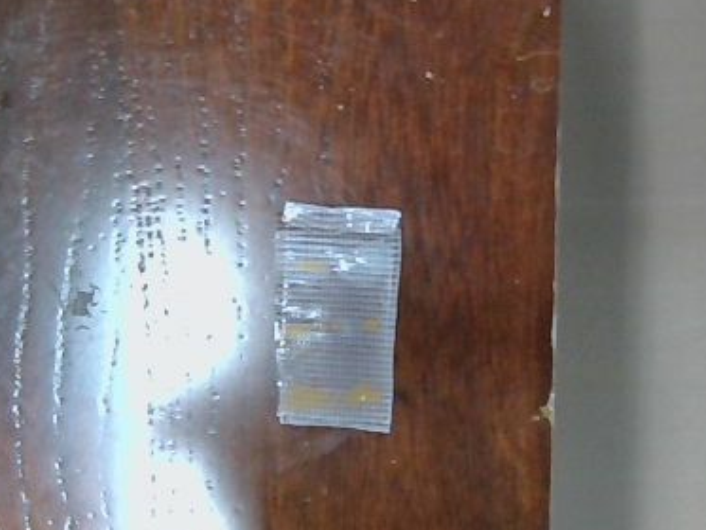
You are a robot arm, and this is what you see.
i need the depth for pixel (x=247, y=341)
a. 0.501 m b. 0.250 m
b
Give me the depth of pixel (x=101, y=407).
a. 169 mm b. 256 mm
b
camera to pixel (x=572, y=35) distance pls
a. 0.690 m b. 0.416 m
b
